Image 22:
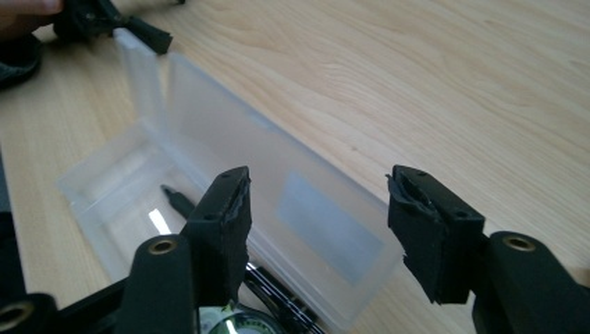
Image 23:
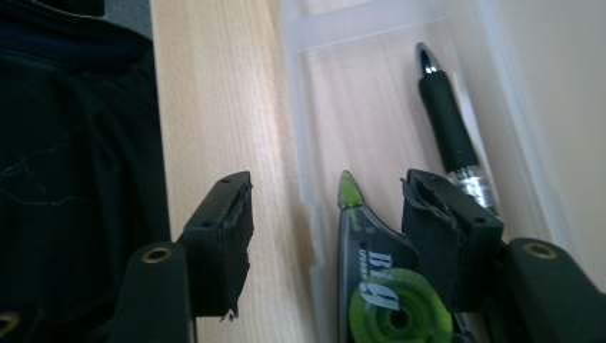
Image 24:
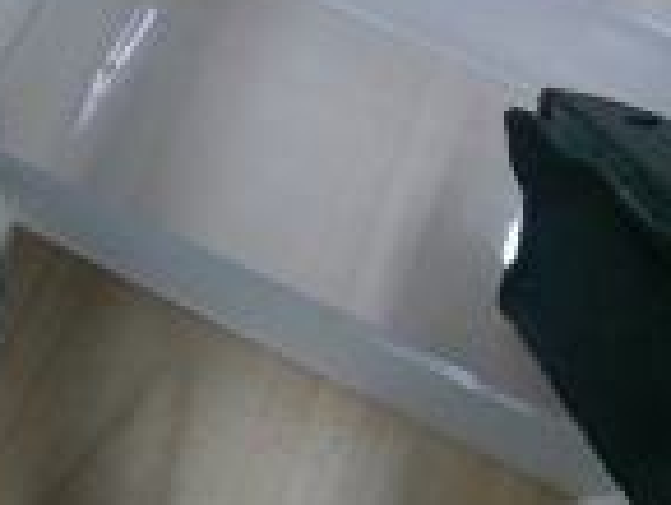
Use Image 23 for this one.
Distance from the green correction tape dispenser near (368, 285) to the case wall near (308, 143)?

about 6.0 cm

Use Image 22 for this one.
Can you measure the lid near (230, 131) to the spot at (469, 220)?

about 20.0 cm

